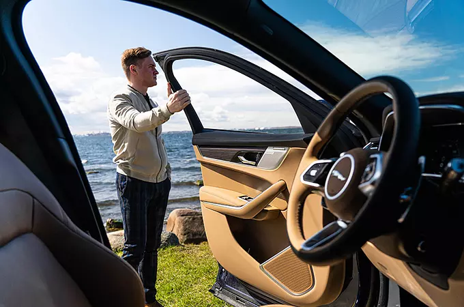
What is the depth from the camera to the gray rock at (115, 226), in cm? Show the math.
Opposite edges: (105, 225), (123, 225)
True size across the view: about 33.8 cm
Size in the image = 123 - 105 = 18 px
Focal length: about 410 px
Distance = focal length * true size / size in the image = 410 * 33.8 / 18 = 769.9 cm
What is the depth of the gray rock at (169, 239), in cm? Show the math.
Opposite edges: (160, 243), (180, 243)
True size across the view: about 22.6 cm
Size in the image = 180 - 160 = 20 px
Distance = focal length * true size / size in the image = 410 * 22.6 / 20 = 463.3 cm
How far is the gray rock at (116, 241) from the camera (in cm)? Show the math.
Opposite edges: (116, 230), (116, 251)
True size across the view: about 23.5 cm
Size in the image = 251 - 230 = 21 px
Distance = focal length * true size / size in the image = 410 * 23.5 / 21 = 458.8 cm
